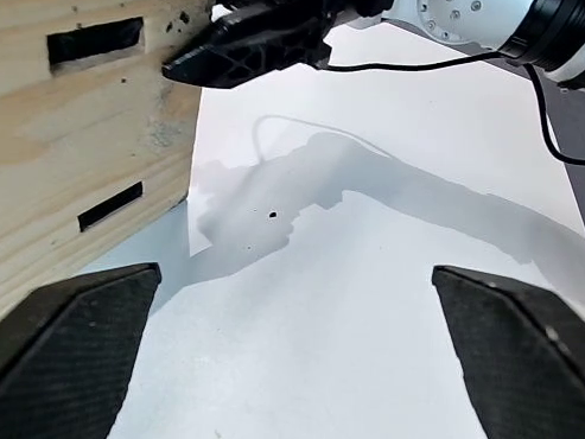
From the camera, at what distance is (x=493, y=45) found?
0.249 m

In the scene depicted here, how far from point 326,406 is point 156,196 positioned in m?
0.155

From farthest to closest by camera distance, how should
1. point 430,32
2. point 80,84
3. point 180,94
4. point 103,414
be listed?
1. point 430,32
2. point 180,94
3. point 80,84
4. point 103,414

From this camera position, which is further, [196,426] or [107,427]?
[196,426]

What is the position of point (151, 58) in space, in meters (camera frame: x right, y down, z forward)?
(-0.061, -0.068, 0.160)

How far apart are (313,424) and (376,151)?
261 mm

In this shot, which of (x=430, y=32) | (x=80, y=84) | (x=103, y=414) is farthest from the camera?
(x=430, y=32)

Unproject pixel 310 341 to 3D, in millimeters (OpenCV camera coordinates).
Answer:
(10, 68, 197)

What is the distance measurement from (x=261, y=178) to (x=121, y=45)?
0.152m

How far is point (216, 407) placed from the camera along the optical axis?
161 millimetres

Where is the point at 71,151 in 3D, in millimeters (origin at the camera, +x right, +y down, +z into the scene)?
(-91, -28, 151)

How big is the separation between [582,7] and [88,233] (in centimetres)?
31.1

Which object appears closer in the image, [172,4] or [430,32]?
[172,4]

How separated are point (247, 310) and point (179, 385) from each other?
0.053m

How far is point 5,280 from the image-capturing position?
156 mm

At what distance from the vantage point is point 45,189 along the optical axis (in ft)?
0.493

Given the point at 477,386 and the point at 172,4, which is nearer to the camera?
the point at 477,386

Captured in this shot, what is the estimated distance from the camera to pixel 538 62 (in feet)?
0.827

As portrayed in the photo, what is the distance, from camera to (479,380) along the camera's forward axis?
0.242 feet

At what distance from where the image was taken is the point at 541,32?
0.771ft

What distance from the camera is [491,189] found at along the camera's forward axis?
1.160ft

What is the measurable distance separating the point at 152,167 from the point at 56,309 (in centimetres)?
15.2

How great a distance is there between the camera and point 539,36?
0.777ft
